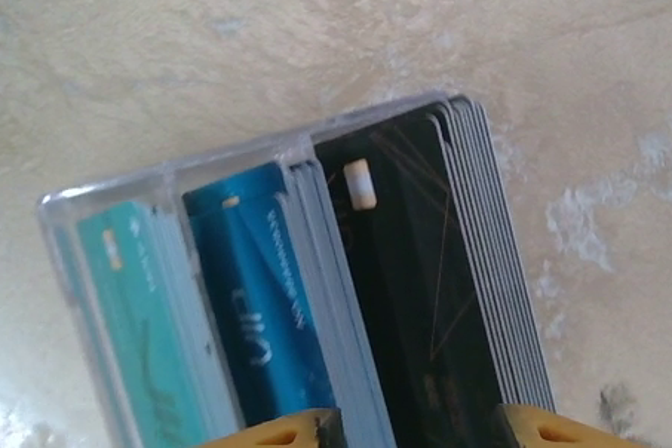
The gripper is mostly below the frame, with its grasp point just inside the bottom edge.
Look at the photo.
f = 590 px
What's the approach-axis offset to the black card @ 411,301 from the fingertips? The black card @ 411,301 is 1.7 in ahead.
